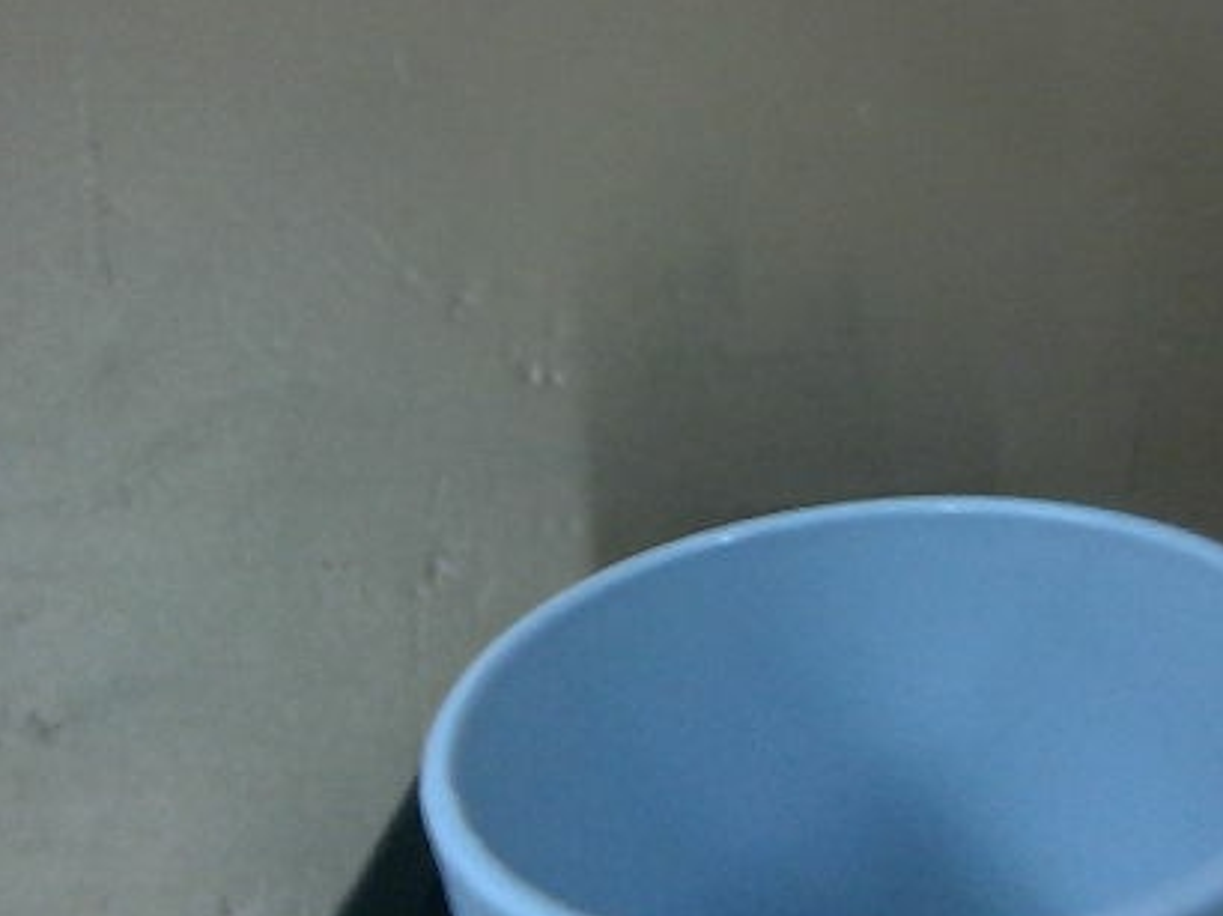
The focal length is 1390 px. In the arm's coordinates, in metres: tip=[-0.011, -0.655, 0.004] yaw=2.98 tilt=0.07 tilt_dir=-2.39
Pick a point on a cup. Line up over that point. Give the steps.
Cup: pixel (890, 744)
Spot straight below the gripper: (909, 778)
Offset right in the image ≈ -0.003 m
Offset up in the image ≈ 0.006 m
Image right, in the arm's axes = (cos(yaw), sin(yaw)) = (cos(2.98), sin(2.98)) = (-0.987, 0.161)
Image up, in the arm's axes = (-sin(yaw), cos(yaw)) = (-0.161, -0.987)
Move = offset right × image right + offset up × image up = -0.003 × (-0.987, 0.161) + 0.006 × (-0.161, -0.987) = (0.002, -0.006) m
Goal = tip + move = (-0.011, -0.655) + (0.002, -0.006) = (-0.009, -0.661) m
Distance to move = √(0.002² + (-0.006)²) = 0.006 m
Lined up already (within 0.02 m)? 0.006 < 0.02, so yes
